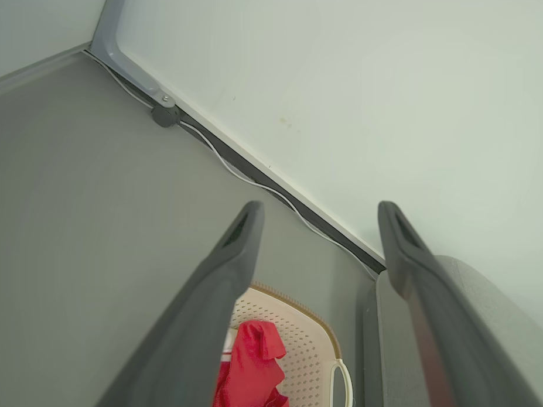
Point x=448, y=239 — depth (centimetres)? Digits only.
73.5
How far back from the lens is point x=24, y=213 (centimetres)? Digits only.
42.0
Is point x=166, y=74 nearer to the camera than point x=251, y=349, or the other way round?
point x=251, y=349
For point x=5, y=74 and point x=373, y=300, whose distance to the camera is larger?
point x=373, y=300
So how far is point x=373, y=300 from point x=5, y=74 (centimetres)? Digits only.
77.4
